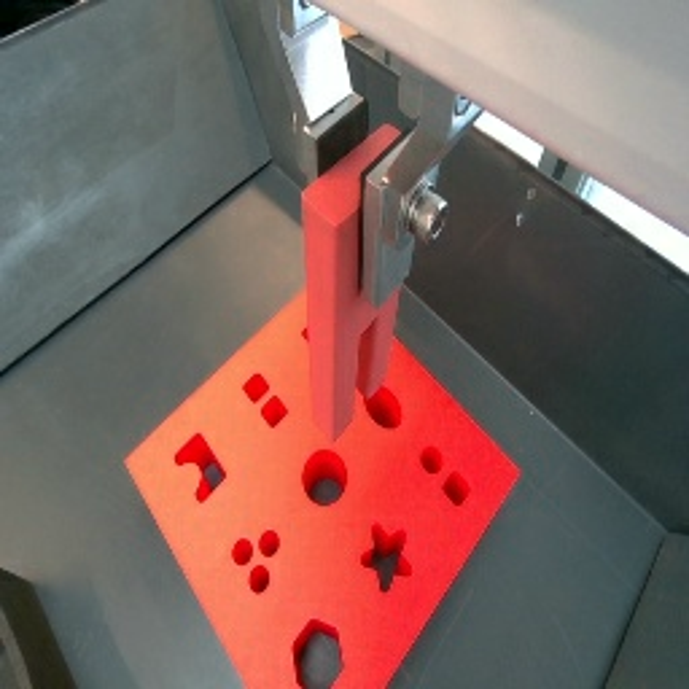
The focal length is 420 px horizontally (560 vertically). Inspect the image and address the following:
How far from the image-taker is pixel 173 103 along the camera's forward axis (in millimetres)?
500

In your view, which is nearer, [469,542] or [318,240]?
[318,240]

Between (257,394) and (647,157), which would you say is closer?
(647,157)

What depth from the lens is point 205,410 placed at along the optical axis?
1.179 feet

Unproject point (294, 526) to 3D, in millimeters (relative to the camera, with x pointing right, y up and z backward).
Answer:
(-32, -103, -318)

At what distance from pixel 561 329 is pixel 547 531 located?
0.13 meters

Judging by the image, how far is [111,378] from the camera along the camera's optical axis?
430 mm

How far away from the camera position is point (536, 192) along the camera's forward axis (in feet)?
1.08

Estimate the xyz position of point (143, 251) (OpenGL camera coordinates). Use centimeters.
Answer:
(-22.7, 8.2, -49.2)

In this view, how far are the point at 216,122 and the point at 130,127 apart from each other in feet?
0.33

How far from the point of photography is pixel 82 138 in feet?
1.48

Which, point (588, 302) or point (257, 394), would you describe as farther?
point (257, 394)

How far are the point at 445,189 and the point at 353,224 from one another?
0.30 meters

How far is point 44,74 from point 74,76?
0.03m

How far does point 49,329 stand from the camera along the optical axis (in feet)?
1.47

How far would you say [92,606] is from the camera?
339 millimetres

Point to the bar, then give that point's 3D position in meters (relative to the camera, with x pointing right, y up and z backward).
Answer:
(345, 313), at (0.003, 0.008, -0.144)

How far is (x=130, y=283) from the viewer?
482 millimetres
